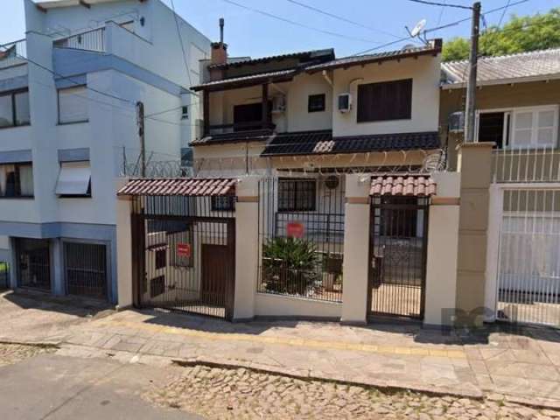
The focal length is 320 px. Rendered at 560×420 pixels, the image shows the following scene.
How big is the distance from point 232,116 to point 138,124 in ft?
13.2

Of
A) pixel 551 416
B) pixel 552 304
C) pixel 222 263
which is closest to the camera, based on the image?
pixel 551 416

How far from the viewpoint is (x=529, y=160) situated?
9.23m

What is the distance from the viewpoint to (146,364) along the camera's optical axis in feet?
17.1

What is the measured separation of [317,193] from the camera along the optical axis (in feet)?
39.9

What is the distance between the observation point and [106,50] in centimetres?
1216

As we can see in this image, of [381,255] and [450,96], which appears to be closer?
[381,255]

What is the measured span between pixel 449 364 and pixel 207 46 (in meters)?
19.8

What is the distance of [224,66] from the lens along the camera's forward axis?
47.4 feet

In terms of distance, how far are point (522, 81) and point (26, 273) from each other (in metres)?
20.9

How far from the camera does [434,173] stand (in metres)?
5.75

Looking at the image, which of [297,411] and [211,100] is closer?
[297,411]

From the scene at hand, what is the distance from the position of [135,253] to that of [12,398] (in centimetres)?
399

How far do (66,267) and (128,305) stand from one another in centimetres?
801

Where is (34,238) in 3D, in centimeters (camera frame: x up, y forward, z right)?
(-122, 1376, -1051)

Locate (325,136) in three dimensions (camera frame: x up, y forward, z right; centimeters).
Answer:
(282, 1240, 174)

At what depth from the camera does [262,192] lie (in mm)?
7488

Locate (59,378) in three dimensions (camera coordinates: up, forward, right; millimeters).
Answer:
(-2538, 4840, -3329)

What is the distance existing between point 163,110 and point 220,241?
358 inches

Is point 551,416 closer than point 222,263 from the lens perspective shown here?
Yes

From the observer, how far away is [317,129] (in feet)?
42.7

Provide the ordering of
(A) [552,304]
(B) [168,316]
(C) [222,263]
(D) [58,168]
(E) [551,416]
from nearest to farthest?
1. (E) [551,416]
2. (A) [552,304]
3. (B) [168,316]
4. (C) [222,263]
5. (D) [58,168]

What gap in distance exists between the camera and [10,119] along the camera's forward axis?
13.5 meters
